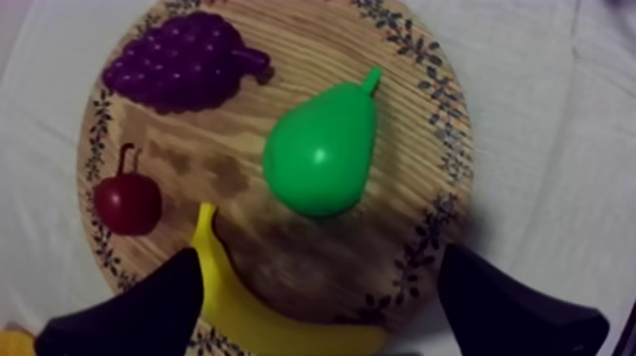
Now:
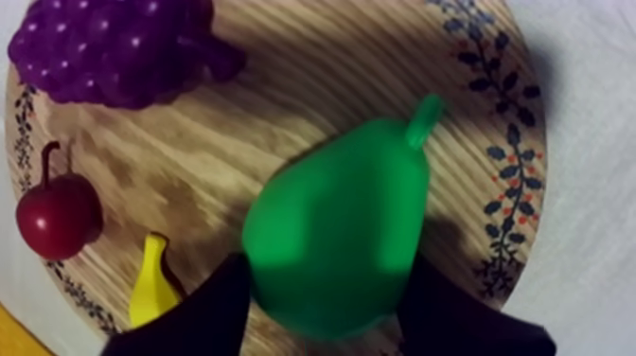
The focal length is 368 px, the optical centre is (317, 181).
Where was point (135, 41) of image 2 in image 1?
[210, 47]
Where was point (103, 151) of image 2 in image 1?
[166, 151]
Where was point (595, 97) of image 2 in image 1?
[483, 45]
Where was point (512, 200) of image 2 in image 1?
[445, 111]
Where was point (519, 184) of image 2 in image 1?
[445, 99]
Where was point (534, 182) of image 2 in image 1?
[455, 96]
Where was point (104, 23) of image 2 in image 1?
[191, 39]
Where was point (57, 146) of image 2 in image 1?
[131, 146]
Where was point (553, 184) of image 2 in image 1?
[474, 103]
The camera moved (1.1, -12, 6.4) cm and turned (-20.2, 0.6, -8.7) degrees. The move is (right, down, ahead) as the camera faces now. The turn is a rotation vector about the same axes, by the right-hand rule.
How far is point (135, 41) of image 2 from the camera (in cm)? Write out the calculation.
In image 1: (210, 47)
Lens distortion: too large to triangulate
Depth by eye ~ 11.5 cm
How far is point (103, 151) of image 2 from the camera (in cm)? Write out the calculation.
In image 1: (166, 151)
Lens distortion: too large to triangulate
Depth by eye ~ 18.8 cm
